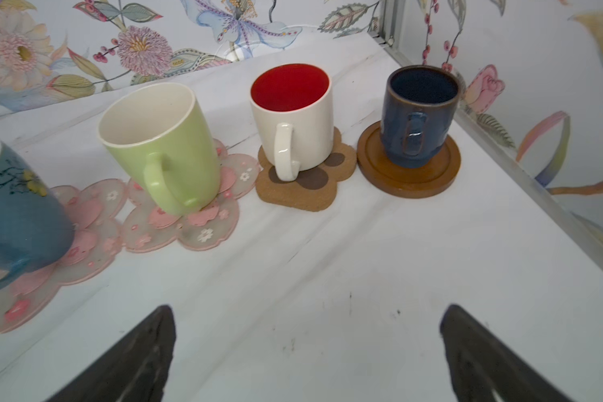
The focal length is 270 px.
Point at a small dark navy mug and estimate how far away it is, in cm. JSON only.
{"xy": [424, 91], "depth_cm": 27.3}
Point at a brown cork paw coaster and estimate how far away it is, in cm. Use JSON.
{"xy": [308, 193], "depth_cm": 28.3}
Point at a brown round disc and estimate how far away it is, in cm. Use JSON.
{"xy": [424, 181], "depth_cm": 27.4}
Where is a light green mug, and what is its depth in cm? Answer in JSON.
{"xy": [152, 126], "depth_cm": 26.9}
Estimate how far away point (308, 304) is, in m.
0.220
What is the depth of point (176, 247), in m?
0.264
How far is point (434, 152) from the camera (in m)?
0.262
